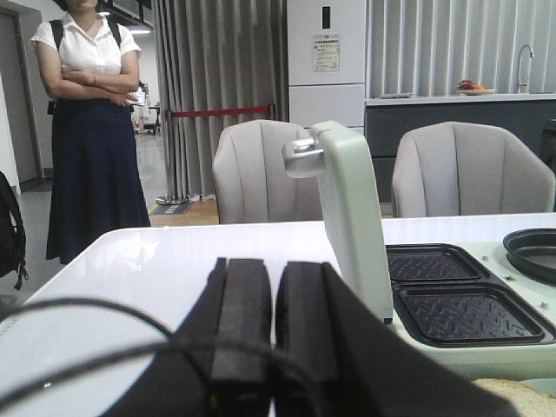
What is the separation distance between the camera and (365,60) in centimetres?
314.3

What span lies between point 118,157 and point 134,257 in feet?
4.749

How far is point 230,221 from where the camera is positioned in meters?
1.665

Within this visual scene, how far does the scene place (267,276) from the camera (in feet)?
0.345

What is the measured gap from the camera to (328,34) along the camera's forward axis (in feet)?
10.212

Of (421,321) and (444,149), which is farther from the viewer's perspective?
(444,149)

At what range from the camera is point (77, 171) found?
6.574 feet

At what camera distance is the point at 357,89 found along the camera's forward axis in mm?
3188

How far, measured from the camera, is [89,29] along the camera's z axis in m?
1.891

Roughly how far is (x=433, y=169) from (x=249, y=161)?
0.717 meters

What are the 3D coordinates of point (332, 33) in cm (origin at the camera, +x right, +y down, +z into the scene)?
(38.9, -113.2, 310.9)

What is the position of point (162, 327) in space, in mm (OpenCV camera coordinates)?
(-24, 28, 88)

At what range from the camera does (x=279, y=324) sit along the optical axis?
9.6 centimetres

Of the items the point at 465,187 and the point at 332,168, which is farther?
the point at 465,187

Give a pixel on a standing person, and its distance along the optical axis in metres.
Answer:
(88, 130), 1.980 metres

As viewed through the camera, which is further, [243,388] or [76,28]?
[76,28]

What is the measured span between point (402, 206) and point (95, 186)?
1433 mm

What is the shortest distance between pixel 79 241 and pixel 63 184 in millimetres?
279

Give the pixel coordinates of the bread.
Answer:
[514, 397]
